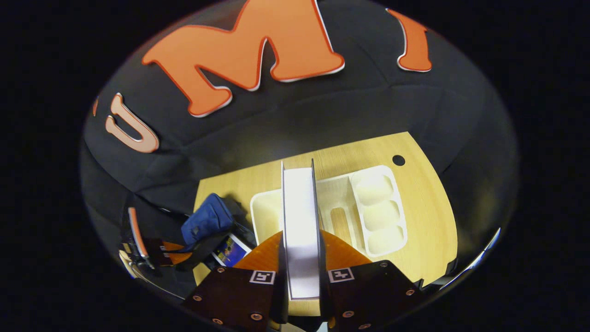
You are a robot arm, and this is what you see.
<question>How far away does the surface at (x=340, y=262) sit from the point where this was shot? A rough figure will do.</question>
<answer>76 millimetres</answer>
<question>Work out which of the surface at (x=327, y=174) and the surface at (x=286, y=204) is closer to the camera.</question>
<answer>the surface at (x=286, y=204)</answer>
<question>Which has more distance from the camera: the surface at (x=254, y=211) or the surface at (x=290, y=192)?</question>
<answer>the surface at (x=254, y=211)</answer>
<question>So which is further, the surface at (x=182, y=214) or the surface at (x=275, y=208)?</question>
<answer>the surface at (x=182, y=214)</answer>
